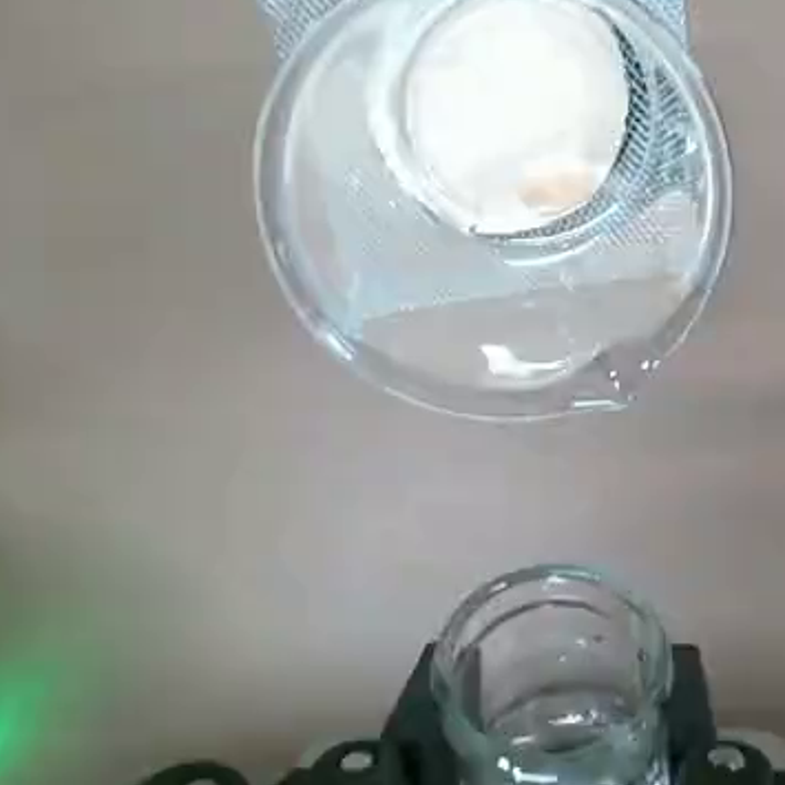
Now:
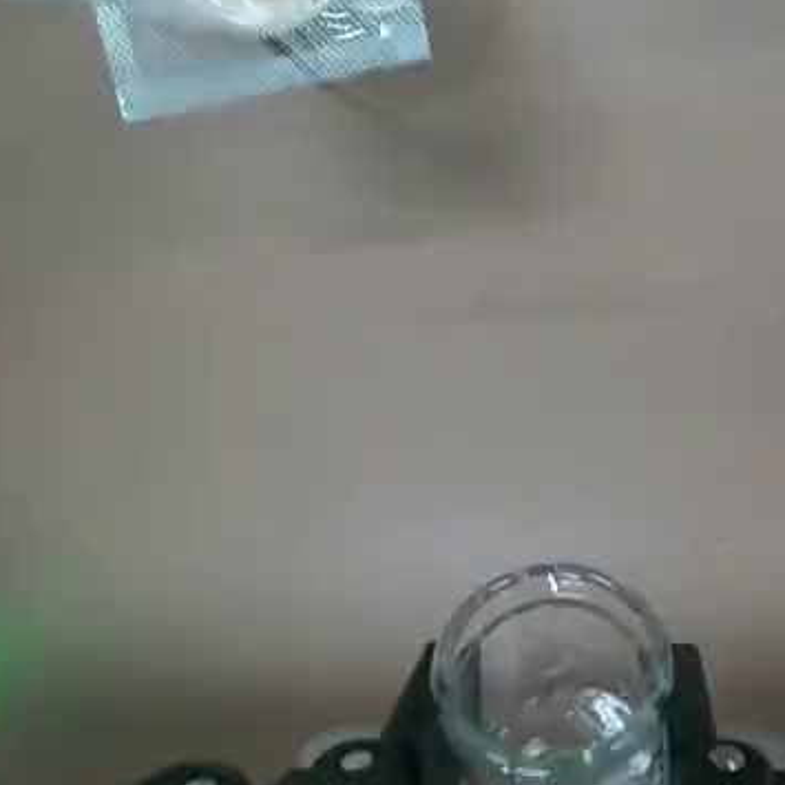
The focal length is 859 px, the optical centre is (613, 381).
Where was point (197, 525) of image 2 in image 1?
[302, 596]
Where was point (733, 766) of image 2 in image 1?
on the gripper
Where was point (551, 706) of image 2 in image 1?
moved
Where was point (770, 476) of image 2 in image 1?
out of view
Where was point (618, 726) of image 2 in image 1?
moved
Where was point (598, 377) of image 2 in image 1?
[732, 466]
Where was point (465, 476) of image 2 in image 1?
[587, 553]
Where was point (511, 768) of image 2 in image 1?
moved
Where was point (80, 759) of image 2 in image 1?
out of view
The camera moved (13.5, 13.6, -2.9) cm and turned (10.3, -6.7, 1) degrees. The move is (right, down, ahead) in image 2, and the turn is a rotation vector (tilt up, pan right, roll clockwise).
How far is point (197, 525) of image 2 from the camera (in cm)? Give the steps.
Match in image 1: (302, 596)
Lens distortion: small
With the camera's turn undone = (302, 596) rotated by (-10.3, 6.7, -1) degrees = (401, 764)
Shift in y = 764 − 525 = 239 px
Pixels from centre = 764 − 381 = 383 px
Depth = (focal length × move down − pixels from centre × move ahead) ÷ shift = (859 × 13.6 − 383 × (-2.9)) ÷ 239 = (11682.4 − (-1110.7)) ÷ 239 = 12793.1 ÷ 239 = 53.5 cm
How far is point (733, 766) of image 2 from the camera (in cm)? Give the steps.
Match in image 1: it moves with the camera, so can't triangulate
Depth by eye ≈ 10.5 cm
